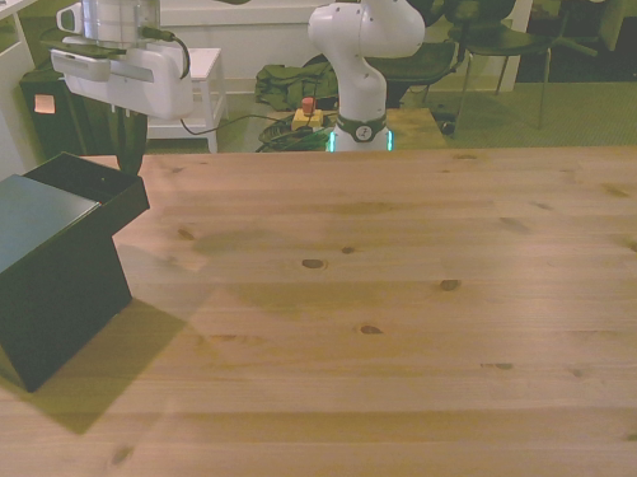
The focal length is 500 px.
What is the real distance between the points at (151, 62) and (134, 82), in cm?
4.0
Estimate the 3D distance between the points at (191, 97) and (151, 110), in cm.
4.7
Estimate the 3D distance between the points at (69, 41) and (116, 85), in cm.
8.5
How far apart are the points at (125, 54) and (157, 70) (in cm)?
5.2
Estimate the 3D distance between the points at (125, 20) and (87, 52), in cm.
9.6
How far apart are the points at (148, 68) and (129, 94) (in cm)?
4.7
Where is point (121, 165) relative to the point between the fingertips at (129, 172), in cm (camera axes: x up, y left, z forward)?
0.8, 0.6, -1.2
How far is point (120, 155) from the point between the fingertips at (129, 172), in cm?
2.7
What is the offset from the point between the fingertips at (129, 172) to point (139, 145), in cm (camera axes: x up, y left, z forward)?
3.3, -1.9, -1.9
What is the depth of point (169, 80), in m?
0.537
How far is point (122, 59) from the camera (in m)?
0.572
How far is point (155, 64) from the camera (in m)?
0.541
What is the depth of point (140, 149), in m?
0.636
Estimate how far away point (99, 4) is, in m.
0.530
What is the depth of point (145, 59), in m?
0.547
